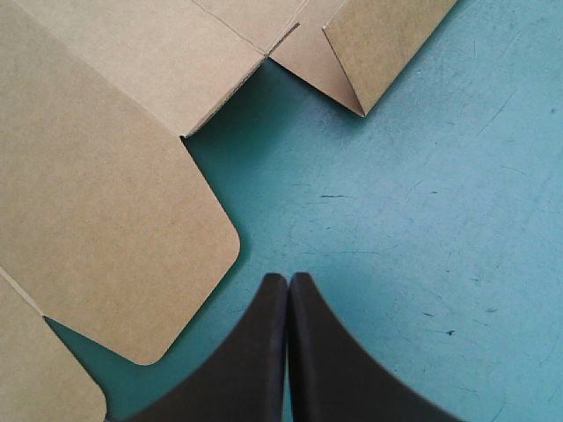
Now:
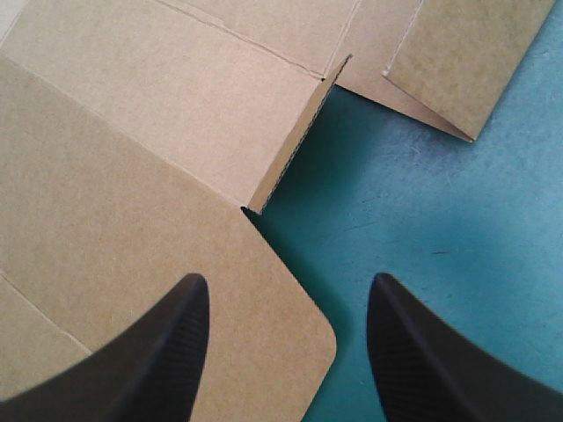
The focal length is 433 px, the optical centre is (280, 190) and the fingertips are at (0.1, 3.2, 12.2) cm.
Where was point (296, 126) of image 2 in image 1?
[237, 83]
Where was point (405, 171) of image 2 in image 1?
[313, 135]
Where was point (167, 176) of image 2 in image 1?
[116, 101]
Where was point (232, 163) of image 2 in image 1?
[179, 100]
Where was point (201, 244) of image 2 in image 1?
[135, 163]
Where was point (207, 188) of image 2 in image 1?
[151, 116]
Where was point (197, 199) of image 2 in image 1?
[140, 124]
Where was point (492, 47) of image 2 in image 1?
[387, 46]
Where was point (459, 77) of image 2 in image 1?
[365, 57]
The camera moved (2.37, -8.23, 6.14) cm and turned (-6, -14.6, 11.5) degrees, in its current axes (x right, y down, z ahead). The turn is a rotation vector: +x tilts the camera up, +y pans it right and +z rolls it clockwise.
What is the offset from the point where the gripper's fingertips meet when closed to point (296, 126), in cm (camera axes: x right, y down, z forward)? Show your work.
Match in image 1: (237, 83)
Lens distortion: small
Without the rotation = (237, 83) rotated by (6, 14.6, -11.5) degrees = (322, 33)
Disparity in y = 33 - 126 = -93 px
Pixels from centre = 33 - 190 = -157 px
Depth = (focal length · move down - pixels from centre · move ahead) / disparity = (433 · (-8.23) - (-157) · 6.14) / (-93) = (-3563.59 - (-963.98)) / (-93) = -2599.61 / (-93) = 28.0 cm
Right of the camera = (x - centre x) · depth / focal length = (296 - 280) · 28.0 / 433 = 1.0 cm
Down from the camera = (y - centre y) · depth / focal length = (126 - 190) · 28.0 / 433 = -4.1 cm
Offset = (right, down, depth) - fingertips = (1.0, -4.1, 28.0) - (0.1, 3.2, 12.2) = (0.9, -7.3, 15.8) cm
Would the fingertips close on that exact spot? no
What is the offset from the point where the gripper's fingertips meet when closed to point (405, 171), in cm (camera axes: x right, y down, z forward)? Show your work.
Match in image 1: (313, 135)
Lens distortion: small
Without the rotation = (313, 135) rotated by (6, 14.6, -11.5) degrees = (412, 67)
Disparity in y = 67 - 171 = -104 px
Pixels from centre = 67 - 190 = -123 px
Depth = (focal length · move down - pixels from centre · move ahead) / disparity = (433 · (-8.23) - (-123) · 6.14) / (-104) = (-3563.59 - (-755.22)) / (-104) = -2808.37 / (-104) = 27.0 cm
Right of the camera = (x - centre x) · depth / focal length = (405 - 280) · 27.0 / 433 = 7.8 cm
Down from the camera = (y - centre y) · depth / focal length = (171 - 190) · 27.0 / 433 = -1.2 cm
Offset = (right, down, depth) - fingertips = (7.8, -1.2, 27.0) - (0.1, 3.2, 12.2) = (7.7, -4.4, 14.8) cm
Would the fingertips close on that exact spot? no
